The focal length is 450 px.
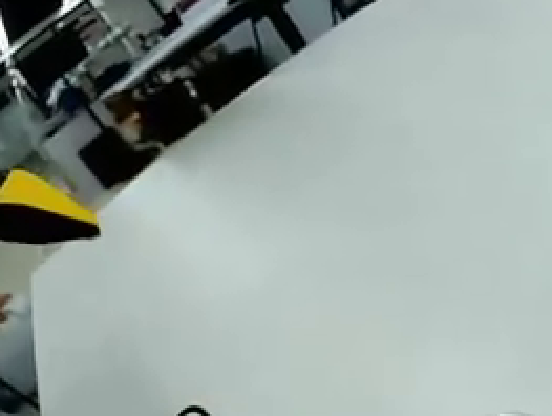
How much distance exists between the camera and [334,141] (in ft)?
1.037

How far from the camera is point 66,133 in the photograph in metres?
3.189

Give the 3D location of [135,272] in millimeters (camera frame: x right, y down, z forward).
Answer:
(-104, 47, 314)

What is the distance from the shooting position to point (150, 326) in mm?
247

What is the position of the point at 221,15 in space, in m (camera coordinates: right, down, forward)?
(-0.066, -0.260, 0.555)

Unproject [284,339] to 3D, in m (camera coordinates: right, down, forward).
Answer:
(0.004, 0.057, 0.186)

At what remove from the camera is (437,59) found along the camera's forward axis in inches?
13.63

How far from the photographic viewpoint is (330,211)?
24.8 cm

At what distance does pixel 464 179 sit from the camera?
209 mm

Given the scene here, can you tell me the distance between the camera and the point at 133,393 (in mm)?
203

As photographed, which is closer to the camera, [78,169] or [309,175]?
[309,175]

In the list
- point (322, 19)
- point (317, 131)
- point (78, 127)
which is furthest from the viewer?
point (78, 127)

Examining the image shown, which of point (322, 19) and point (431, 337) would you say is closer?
point (431, 337)

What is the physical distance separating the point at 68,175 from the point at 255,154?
3321mm

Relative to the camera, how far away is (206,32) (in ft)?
1.904

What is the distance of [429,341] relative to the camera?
14.8 centimetres

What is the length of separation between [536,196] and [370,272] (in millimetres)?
85

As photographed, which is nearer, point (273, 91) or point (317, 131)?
point (317, 131)

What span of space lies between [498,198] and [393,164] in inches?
3.04

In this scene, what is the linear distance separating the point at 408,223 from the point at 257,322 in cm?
8.6

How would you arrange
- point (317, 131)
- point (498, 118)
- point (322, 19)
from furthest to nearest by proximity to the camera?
point (322, 19) → point (317, 131) → point (498, 118)

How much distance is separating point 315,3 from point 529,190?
1.890 m

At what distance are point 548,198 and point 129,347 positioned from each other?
236 millimetres
